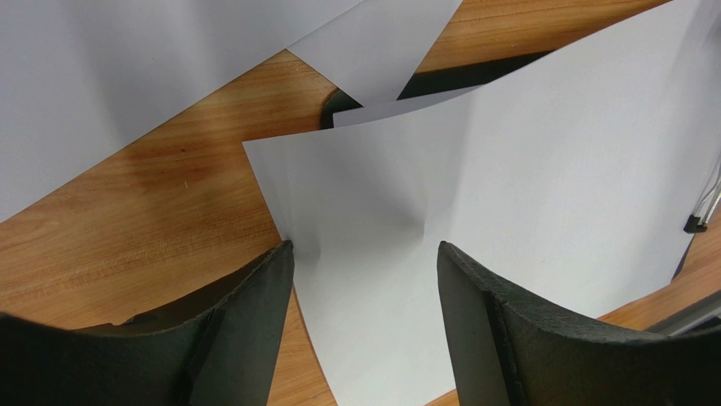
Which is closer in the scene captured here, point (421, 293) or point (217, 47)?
point (217, 47)

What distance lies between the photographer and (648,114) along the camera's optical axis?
0.693ft

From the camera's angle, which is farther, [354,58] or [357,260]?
[357,260]

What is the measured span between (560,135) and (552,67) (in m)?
0.038

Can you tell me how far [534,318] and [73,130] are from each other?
0.132 meters

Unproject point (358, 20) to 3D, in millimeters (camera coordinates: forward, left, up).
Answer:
(123, 2, 63)

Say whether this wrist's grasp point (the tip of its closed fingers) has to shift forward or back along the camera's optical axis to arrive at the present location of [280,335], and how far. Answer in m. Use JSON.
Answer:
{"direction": "back", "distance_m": 0.025}

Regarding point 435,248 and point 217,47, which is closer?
point 217,47

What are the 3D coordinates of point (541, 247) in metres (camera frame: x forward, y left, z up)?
(0.227, -0.110, -0.025)

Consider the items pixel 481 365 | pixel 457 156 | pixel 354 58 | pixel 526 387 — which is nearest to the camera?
pixel 526 387

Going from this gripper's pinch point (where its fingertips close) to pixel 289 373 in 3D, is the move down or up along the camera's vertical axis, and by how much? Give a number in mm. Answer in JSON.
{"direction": "down", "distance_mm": 66}

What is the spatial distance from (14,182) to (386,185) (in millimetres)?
123

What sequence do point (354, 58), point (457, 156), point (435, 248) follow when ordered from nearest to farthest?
1. point (354, 58)
2. point (457, 156)
3. point (435, 248)

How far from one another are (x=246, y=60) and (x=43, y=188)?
72mm

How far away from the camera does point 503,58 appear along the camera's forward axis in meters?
0.154

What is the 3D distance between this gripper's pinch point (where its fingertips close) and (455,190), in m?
0.058

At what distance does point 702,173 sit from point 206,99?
1.104 feet

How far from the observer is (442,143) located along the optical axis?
0.161 metres

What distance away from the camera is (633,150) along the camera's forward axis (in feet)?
0.725

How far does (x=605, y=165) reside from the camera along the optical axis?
0.709ft

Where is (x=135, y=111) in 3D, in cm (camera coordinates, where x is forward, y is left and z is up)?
(10.9, 7.0, 2.9)

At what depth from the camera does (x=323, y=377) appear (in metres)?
0.199

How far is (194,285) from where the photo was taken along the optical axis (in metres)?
0.143

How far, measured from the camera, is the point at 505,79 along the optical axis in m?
0.159

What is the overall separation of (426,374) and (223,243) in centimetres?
16.6

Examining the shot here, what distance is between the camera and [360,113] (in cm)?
13.9

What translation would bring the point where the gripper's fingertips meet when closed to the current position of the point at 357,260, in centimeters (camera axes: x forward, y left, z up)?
(2.2, 0.3, -0.6)
